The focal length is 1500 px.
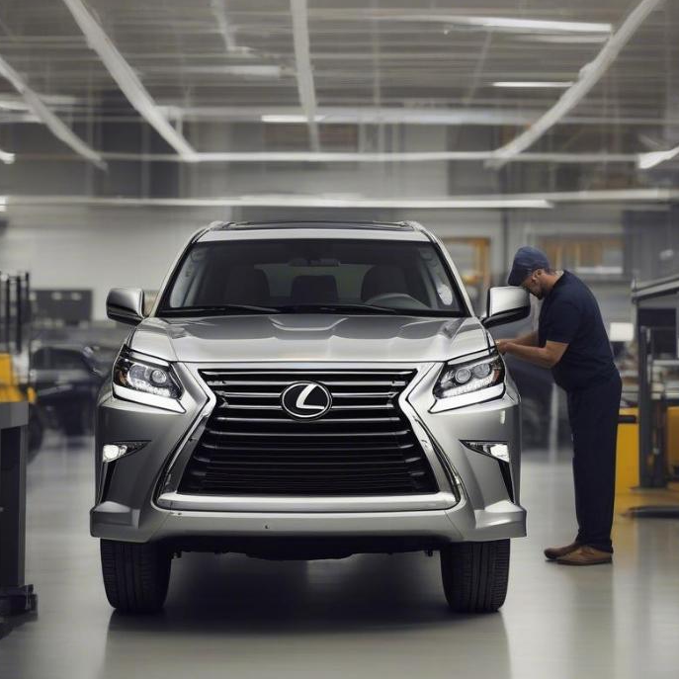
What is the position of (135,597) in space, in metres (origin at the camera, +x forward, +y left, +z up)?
(6.31, 0.86, -1.09)

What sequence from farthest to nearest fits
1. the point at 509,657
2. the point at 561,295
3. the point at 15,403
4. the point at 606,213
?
the point at 606,213 → the point at 561,295 → the point at 15,403 → the point at 509,657

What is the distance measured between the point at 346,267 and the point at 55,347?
12261 millimetres

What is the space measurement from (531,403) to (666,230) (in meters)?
2.96

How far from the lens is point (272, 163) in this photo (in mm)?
19628

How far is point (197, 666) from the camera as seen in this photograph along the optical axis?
17.6ft

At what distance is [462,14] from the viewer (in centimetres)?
1552

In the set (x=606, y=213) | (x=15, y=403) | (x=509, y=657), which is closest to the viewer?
(x=509, y=657)

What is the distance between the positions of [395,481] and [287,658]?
0.79m

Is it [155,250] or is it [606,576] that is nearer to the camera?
[606,576]

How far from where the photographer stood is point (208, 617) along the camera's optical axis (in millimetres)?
6441

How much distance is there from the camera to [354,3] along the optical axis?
14.9 metres

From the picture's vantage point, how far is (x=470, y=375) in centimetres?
596

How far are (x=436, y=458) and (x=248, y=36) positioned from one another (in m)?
11.5

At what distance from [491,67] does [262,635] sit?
1293cm

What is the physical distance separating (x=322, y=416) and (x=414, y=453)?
1.25 feet

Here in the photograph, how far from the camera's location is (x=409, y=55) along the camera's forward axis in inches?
683

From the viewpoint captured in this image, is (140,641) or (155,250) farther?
(155,250)

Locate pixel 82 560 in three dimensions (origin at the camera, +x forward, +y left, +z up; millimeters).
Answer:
(8407, 1444, -1244)

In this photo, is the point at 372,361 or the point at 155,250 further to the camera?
the point at 155,250

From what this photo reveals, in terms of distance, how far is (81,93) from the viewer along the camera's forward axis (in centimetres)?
1907

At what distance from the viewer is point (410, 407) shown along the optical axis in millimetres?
5755

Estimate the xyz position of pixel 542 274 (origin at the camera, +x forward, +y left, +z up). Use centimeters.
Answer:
(814, -110, 35)
